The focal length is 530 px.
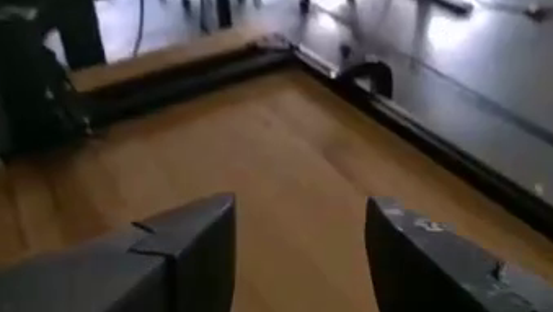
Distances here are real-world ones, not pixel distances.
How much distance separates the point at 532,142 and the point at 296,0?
190.9 centimetres

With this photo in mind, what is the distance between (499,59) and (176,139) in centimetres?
242.4

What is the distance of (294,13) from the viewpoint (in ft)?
10.815

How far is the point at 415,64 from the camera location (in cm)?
266.3

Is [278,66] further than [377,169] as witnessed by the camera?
Yes

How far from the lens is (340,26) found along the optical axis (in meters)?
3.085

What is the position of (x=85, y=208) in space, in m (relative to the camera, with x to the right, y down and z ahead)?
(-0.200, 0.054, 0.550)

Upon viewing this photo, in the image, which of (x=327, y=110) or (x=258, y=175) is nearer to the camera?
(x=258, y=175)

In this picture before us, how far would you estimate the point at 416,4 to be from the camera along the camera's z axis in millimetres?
3325

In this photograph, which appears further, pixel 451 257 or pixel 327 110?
pixel 327 110

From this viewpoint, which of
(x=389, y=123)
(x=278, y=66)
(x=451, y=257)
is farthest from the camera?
(x=278, y=66)

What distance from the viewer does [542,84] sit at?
245.8 centimetres

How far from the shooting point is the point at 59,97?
2.089ft

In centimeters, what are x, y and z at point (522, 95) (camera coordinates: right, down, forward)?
(109.8, -27.2, 238.5)

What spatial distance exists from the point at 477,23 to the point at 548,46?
0.426 meters

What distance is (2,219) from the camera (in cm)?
54.0

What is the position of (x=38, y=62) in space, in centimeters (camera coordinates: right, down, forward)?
(-27.2, -10.6, 58.8)

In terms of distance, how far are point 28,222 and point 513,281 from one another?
1.793 ft

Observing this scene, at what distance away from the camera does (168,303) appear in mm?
68

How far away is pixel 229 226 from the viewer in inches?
3.81

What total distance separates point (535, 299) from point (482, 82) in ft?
8.622

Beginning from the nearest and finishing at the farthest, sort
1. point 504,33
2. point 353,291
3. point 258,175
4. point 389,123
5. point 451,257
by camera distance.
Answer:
1. point 451,257
2. point 353,291
3. point 258,175
4. point 389,123
5. point 504,33

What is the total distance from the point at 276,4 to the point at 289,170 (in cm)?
303.8
